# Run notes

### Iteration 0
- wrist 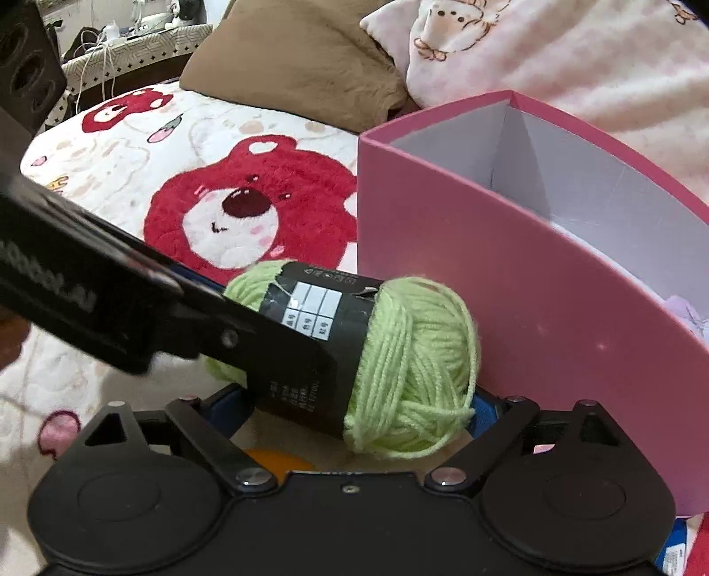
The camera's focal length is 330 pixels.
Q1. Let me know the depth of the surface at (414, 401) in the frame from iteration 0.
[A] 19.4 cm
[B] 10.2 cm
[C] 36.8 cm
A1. B


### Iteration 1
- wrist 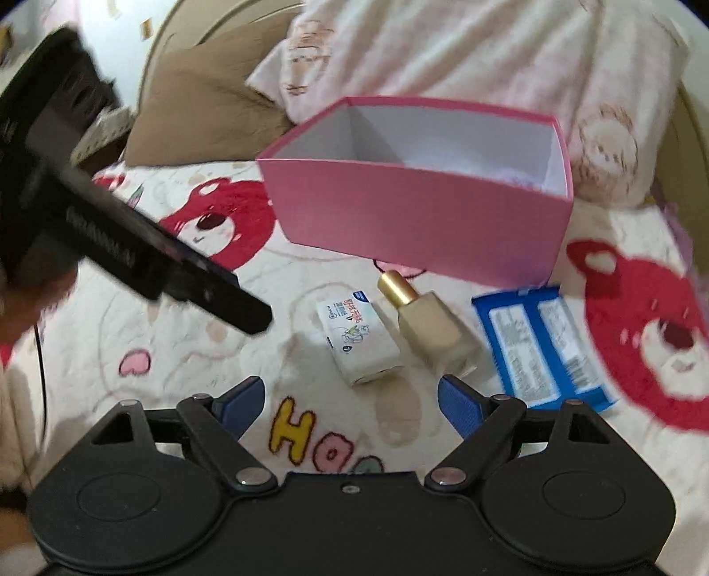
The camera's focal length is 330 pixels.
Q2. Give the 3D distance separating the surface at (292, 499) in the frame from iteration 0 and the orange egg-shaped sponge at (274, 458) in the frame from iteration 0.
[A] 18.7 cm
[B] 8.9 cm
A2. B


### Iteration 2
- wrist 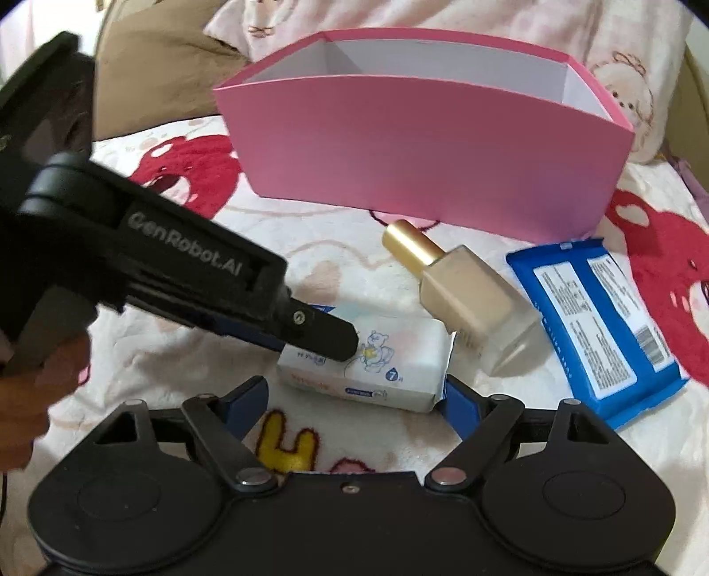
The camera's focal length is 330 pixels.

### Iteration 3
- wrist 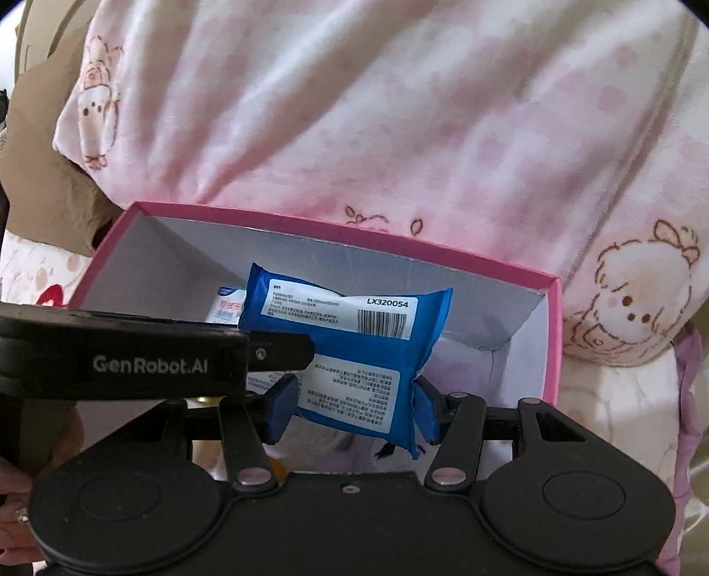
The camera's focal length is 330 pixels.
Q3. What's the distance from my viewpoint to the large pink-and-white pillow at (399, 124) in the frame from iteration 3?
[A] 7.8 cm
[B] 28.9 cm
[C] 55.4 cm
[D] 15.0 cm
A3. D

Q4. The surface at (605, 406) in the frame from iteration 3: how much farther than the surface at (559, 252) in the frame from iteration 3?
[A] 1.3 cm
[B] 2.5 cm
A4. B

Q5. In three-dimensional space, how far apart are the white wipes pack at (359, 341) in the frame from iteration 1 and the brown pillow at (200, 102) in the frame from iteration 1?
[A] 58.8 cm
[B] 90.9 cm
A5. A

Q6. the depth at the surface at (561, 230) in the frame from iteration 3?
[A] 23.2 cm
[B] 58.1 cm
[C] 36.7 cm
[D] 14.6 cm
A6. D

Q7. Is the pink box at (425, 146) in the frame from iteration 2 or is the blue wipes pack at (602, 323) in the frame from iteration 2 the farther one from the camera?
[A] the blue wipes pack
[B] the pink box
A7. B

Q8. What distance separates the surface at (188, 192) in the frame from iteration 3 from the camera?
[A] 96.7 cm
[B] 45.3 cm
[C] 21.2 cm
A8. C

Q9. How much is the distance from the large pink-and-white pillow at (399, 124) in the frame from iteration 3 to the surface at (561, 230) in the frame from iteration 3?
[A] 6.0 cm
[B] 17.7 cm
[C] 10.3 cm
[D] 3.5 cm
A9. C

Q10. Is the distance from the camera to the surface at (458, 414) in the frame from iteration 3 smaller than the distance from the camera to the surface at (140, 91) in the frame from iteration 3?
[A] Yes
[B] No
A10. A

